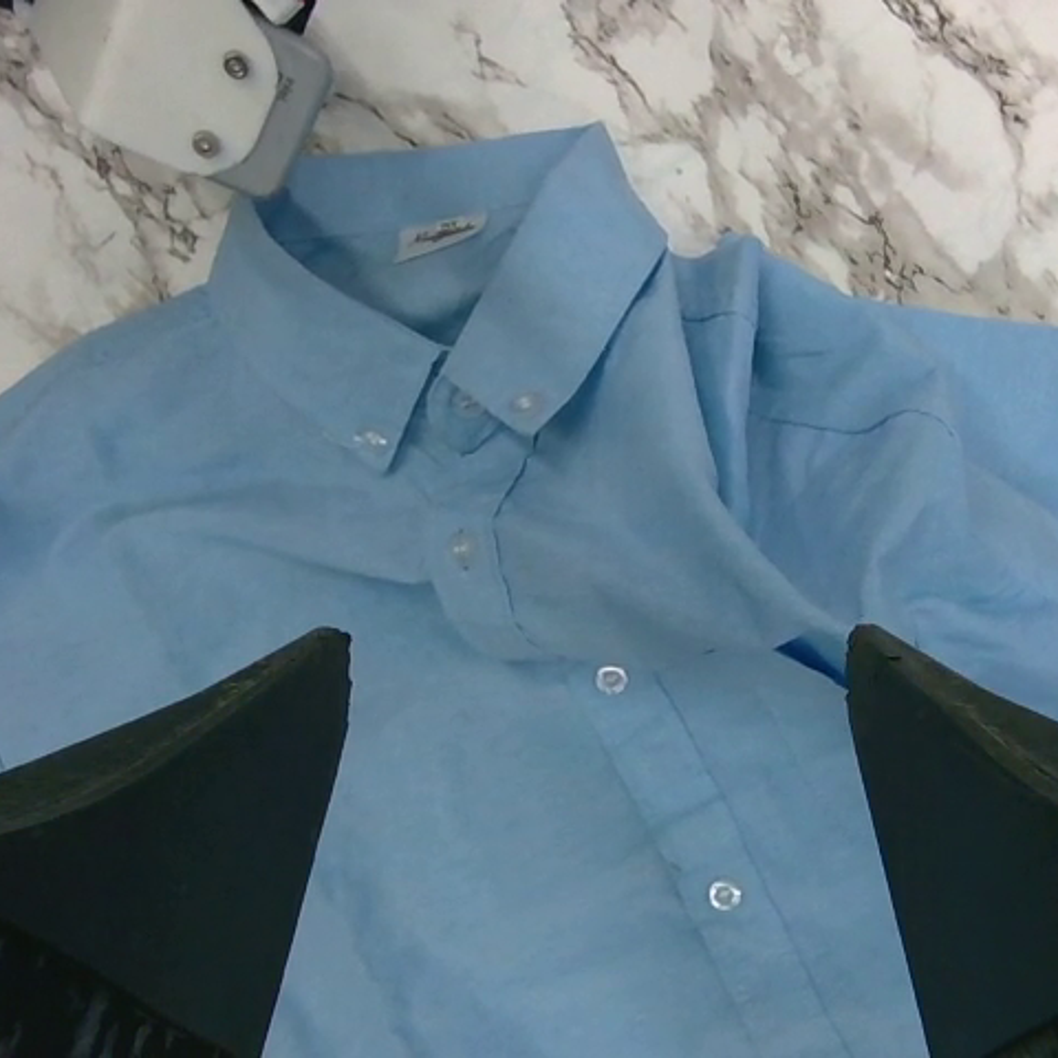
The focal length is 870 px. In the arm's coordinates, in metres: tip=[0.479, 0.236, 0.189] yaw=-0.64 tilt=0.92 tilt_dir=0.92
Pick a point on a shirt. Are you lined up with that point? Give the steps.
Shirt: at (596, 483)
Going straight down, the gripper lands at: (600, 620)
Gap right in the image ≈ -0.002 m
Gap up in the image ≈ 0.041 m
Image right, in the arm's axes = (cos(yaw), sin(yaw)) = (cos(-0.64), sin(-0.64)) = (0.802, -0.597)
Image up, in the arm's axes = (-sin(yaw), cos(yaw)) = (0.597, 0.802)
Move = gap right × image right + gap up × image up = -0.002 × (0.802, -0.597) + 0.041 × (0.597, 0.802) = (0.023, 0.034) m
Target = tip + move = (0.479, 0.236) + (0.023, 0.034) = (0.502, 0.270) m
Distance to move = √(0.023² + 0.034²) = 0.041 m
Lined up (within 0.02 m)? 0.041 ≥ 0.02, so no
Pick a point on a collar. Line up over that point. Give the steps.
Collar: at (342, 362)
Going straight down, the gripper lands at: (600, 620)
Gap right in the image ≈ -0.086 m
Gap up in the image ≈ 0.083 m
Image right, in the arm's axes = (cos(yaw), sin(yaw)) = (cos(-0.64), sin(-0.64)) = (0.802, -0.597)
Image up, in the arm's axes = (-sin(yaw), cos(yaw)) = (0.597, 0.802)
Move = gap right × image right + gap up × image up = -0.086 × (0.802, -0.597) + 0.083 × (0.597, 0.802) = (-0.019, 0.118) m
Target = tip + move = (0.479, 0.236) + (-0.019, 0.118) = (0.460, 0.354) m
Distance to move = √((-0.019)² + 0.118²) = 0.120 m
Lined up already (within 0.02 m)? 0.120 ≥ 0.02, so no
